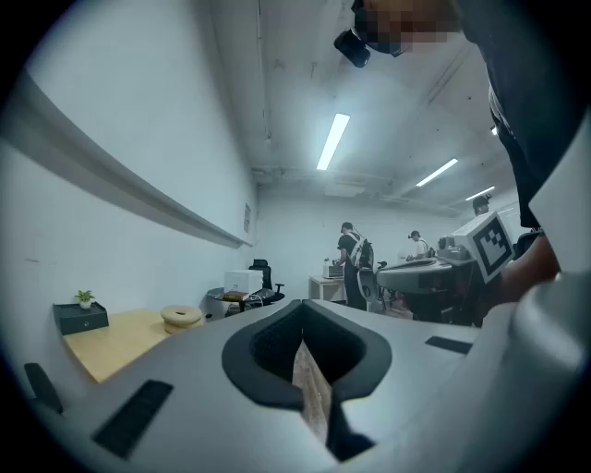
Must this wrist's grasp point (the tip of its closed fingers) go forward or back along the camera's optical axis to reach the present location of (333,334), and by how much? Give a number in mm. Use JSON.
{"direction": "back", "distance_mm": 38}

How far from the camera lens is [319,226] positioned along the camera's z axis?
3.269 m

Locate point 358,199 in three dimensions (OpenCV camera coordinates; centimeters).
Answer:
(162.2, -95.7, 347.9)

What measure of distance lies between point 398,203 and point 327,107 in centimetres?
339.6

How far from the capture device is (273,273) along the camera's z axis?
9.803 feet

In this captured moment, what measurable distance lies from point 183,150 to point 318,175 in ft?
8.769

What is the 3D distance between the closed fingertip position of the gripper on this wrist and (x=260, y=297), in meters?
1.350

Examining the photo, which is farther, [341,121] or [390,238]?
[390,238]

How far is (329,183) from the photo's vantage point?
3.056 m

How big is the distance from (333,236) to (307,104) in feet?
8.598

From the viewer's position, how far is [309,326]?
9.4cm

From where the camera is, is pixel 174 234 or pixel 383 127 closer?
pixel 174 234

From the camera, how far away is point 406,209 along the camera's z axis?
3.547m

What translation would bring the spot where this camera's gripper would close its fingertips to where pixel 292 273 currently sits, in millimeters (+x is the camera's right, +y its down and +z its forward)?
(-127, 808, 2910)

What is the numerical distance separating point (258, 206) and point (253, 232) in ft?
2.293

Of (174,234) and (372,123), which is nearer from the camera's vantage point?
(174,234)

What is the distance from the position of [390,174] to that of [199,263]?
12.991ft

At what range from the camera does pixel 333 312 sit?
0.084m

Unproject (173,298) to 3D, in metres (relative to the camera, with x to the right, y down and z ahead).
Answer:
(-1.003, 0.516, 0.846)

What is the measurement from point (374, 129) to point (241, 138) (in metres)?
2.142

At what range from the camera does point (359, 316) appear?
77 millimetres

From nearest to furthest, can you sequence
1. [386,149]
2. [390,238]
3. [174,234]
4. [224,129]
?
[174,234] < [224,129] < [386,149] < [390,238]

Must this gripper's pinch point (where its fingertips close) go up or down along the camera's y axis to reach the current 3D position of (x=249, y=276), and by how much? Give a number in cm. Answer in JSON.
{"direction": "down", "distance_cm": 36.5}

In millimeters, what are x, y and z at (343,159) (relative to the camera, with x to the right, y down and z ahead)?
(909, -1490, 2477)

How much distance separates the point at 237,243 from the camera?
237.8cm

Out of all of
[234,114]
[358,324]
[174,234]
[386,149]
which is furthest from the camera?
[386,149]

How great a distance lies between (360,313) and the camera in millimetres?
80
